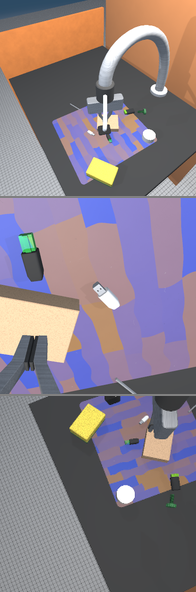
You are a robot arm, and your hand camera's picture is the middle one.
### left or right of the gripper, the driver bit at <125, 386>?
Right.

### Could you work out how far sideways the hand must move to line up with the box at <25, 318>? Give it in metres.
0.020 m to the left.

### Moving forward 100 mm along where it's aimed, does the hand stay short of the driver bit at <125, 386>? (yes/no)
No.

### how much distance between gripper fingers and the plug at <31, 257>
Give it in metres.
0.072 m.

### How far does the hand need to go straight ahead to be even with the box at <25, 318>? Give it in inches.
1.9 in.

